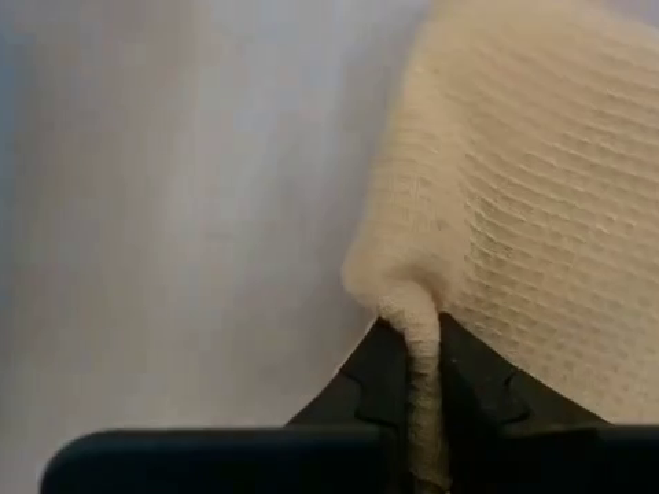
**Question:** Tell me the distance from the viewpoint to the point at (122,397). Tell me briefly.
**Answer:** 13.1 cm, roughly.

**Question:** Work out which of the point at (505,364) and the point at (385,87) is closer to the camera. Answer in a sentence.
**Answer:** The point at (505,364) is nearer.

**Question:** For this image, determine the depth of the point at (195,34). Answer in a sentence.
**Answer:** I'd estimate 13.0 cm.

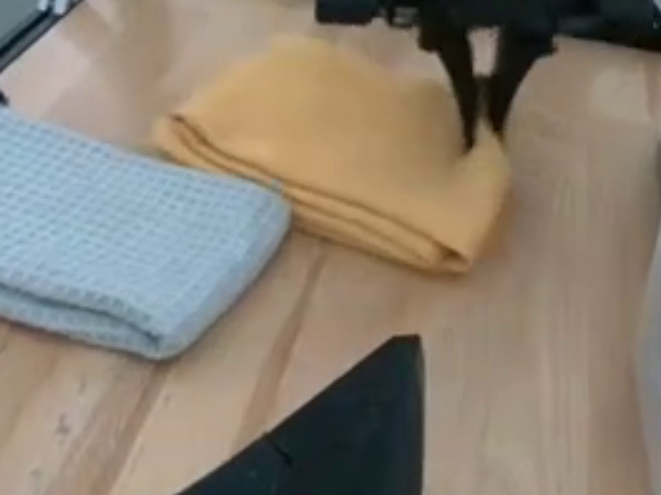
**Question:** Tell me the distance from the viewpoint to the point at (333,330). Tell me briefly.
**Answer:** 39.8 cm, roughly.

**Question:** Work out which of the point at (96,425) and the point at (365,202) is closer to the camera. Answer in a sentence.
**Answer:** The point at (96,425) is nearer.

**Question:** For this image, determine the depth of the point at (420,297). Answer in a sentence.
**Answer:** I'd estimate 41.4 cm.

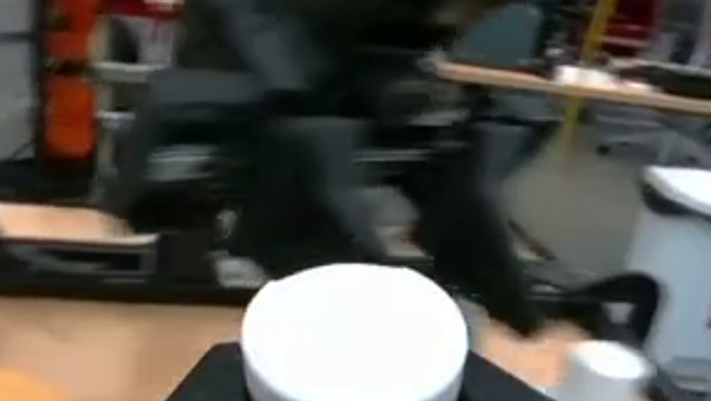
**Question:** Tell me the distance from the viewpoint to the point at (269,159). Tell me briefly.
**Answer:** 23.3 cm, roughly.

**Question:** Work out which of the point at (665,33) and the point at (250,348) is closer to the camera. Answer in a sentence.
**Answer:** The point at (250,348) is nearer.

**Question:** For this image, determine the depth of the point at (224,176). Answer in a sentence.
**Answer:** I'd estimate 23.8 cm.

